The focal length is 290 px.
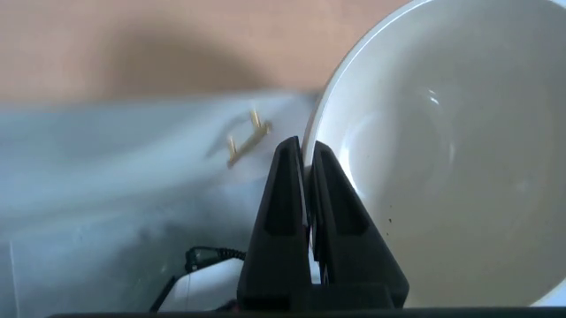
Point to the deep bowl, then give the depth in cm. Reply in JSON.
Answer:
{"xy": [442, 168], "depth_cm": 16.0}

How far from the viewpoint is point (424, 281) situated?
5.52 inches

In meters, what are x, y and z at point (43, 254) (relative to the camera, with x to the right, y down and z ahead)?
(-0.587, 0.225, 0.695)

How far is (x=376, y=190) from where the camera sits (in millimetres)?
157

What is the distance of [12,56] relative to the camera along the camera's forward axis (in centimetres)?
15.7

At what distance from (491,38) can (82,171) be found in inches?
17.28

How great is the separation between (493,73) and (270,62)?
0.163 metres

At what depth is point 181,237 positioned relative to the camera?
876 mm

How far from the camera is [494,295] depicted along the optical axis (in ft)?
0.427

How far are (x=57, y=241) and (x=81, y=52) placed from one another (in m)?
0.748

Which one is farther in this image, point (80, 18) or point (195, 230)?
point (195, 230)

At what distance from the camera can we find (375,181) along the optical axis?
0.157 m

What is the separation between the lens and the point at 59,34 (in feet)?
0.560

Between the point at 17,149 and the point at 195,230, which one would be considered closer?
the point at 17,149

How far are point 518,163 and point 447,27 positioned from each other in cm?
8.0

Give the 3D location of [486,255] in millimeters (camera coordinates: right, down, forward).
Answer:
(102, 47, 143)

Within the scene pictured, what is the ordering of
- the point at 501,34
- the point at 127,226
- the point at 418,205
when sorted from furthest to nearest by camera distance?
the point at 127,226, the point at 418,205, the point at 501,34

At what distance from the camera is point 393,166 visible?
0.159 metres
